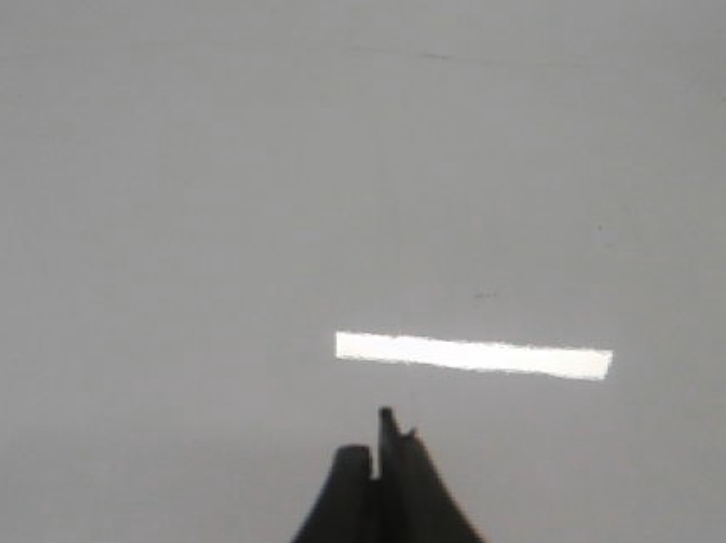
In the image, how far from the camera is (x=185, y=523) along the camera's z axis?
318mm

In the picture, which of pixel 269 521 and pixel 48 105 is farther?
pixel 48 105

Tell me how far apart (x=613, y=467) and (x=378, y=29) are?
0.651 feet

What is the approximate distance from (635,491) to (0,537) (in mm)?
241

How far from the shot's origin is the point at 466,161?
1.105 ft

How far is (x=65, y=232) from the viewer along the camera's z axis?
33.7 centimetres

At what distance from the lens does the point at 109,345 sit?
32.9 cm

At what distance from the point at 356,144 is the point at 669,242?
13.0cm

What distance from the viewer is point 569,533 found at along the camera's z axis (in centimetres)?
31.3

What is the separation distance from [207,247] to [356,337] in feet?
0.23

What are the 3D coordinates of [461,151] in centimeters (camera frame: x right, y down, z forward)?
(4.0, -4.9, 33.7)

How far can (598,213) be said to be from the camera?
33.2cm

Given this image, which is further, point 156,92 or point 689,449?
point 156,92

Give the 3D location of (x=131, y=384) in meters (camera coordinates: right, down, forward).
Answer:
(-0.091, 0.044, 0.327)

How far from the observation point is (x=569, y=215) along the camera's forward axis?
0.33 metres

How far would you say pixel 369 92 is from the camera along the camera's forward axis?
0.34m

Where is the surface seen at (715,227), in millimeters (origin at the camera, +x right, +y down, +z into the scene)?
(139, -17, 331)

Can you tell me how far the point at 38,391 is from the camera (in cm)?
32.8

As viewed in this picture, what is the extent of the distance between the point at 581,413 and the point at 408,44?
0.16 m

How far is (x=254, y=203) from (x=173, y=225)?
3.4cm
